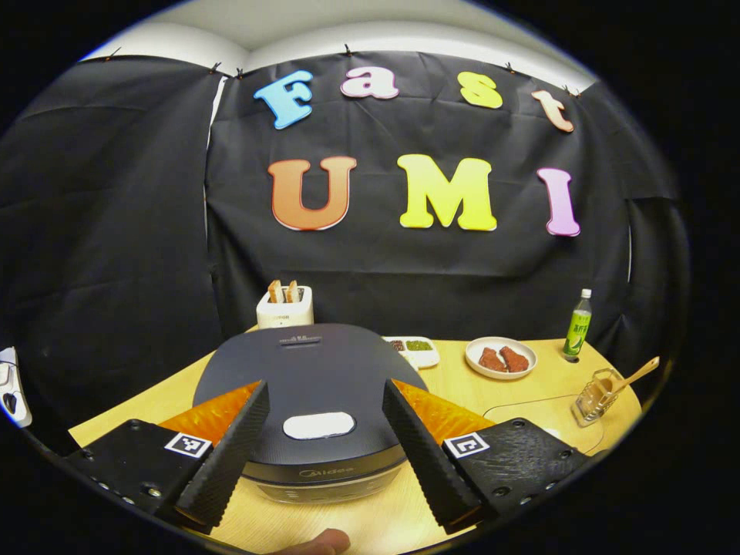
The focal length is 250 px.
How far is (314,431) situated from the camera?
13.1cm

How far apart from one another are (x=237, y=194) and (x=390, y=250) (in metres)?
0.598

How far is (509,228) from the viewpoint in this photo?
73.2 centimetres

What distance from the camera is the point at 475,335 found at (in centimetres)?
79.8

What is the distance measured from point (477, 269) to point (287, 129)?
88.2cm

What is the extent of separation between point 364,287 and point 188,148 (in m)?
0.899

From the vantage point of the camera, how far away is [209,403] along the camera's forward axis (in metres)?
0.093

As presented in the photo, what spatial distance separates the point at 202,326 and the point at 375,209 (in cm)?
79.9

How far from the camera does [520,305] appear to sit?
2.458ft

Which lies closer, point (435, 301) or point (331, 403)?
point (331, 403)

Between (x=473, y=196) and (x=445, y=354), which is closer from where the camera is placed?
(x=445, y=354)

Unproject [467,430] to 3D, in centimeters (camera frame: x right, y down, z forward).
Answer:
(4.5, 7.4, 8.1)

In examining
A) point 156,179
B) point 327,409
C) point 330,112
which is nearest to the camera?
point 327,409

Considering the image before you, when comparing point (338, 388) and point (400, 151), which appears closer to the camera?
point (338, 388)

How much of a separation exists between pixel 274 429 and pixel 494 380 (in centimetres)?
47.9

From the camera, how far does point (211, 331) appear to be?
79.8 centimetres

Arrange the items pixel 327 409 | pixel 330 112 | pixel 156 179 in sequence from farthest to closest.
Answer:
pixel 330 112 > pixel 156 179 > pixel 327 409

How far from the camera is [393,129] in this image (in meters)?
0.712

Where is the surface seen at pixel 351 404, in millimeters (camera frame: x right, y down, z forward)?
(-11, 109, 164)

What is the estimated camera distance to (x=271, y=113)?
28.21 inches

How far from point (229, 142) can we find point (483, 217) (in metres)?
1.011

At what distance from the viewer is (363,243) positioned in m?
0.771

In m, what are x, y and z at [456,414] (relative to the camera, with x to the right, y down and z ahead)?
(0.045, 0.075, 0.098)
